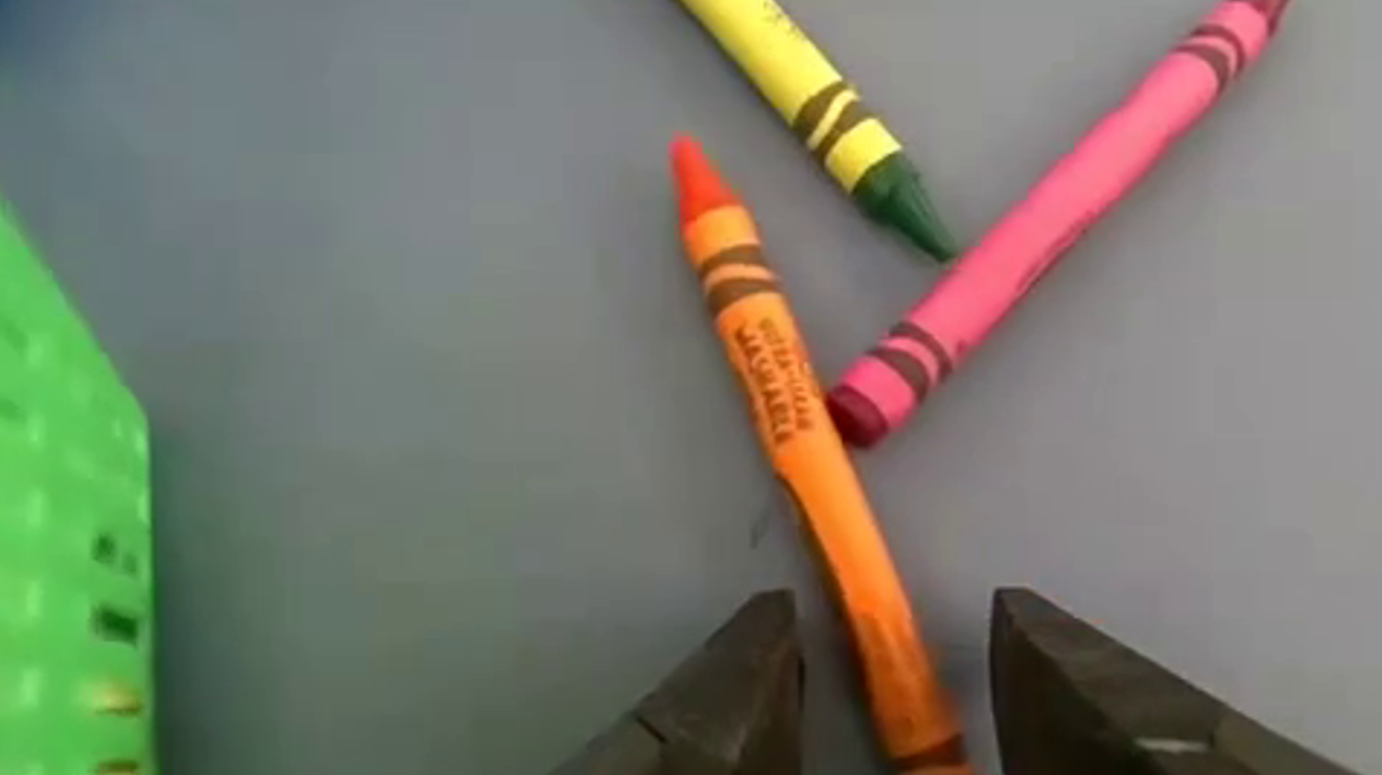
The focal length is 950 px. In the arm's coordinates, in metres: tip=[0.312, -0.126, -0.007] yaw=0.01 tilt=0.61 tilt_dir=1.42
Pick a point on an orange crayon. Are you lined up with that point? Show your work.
Orange crayon: pixel (794, 431)
Going straight down, the gripper lands at: (883, 649)
Gap right in the picture ≈ -0.012 m
Gap up in the picture ≈ 0.023 m
Picture right, in the arm's axes = (cos(yaw), sin(yaw)) = (cos(0.01), sin(0.01)) = (1.000, 0.010)
Picture up, in the arm's axes = (-sin(yaw), cos(yaw)) = (-0.010, 1.000)
Move = gap right · picture right + gap up · picture up = -0.012 · (1.000, 0.010) + 0.023 · (-0.010, 1.000) = (-0.012, 0.023) m
Goal = tip + move = (0.312, -0.126) + (-0.012, 0.023) = (0.300, -0.103) m
Distance to move = √((-0.012)² + 0.023²) = 0.026 m
Lined up (within 0.02 m)? 0.026 ≥ 0.02, so no
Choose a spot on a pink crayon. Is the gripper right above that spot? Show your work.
Pink crayon: pixel (1058, 207)
Going straight down, the gripper lands at: (883, 649)
Gap right in the picture ≈ 0.021 m
Gap up in the picture ≈ 0.052 m
Picture right, in the arm's axes = (cos(yaw), sin(yaw)) = (cos(0.01), sin(0.01)) = (1.000, 0.010)
Picture up, in the arm's axes = (-sin(yaw), cos(yaw)) = (-0.010, 1.000)
Move = gap right · picture right + gap up · picture up = 0.021 · (1.000, 0.010) + 0.052 · (-0.010, 1.000) = (0.020, 0.052) m
Goal = tip + move = (0.312, -0.126) + (0.020, 0.052) = (0.332, -0.074) m
Distance to move = √(0.020² + 0.052²) = 0.056 m
Lined up (within 0.02 m)? 0.056 ≥ 0.02, so no
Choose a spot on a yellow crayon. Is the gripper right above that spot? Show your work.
Yellow crayon: pixel (794, 76)
Going straight down, the gripper lands at: (883, 649)
Gap right in the picture ≈ -0.011 m
Gap up in the picture ≈ 0.066 m
Picture right, in the arm's axes = (cos(yaw), sin(yaw)) = (cos(0.01), sin(0.01)) = (1.000, 0.010)
Picture up, in the arm's axes = (-sin(yaw), cos(yaw)) = (-0.010, 1.000)
Move = gap right · picture right + gap up · picture up = -0.011 · (1.000, 0.010) + 0.066 · (-0.010, 1.000) = (-0.012, 0.066) m
Goal = tip + move = (0.312, -0.126) + (-0.012, 0.066) = (0.300, -0.060) m
Distance to move = √((-0.012)² + 0.066²) = 0.067 m
Lined up (within 0.02 m)? 0.067 ≥ 0.02, so no
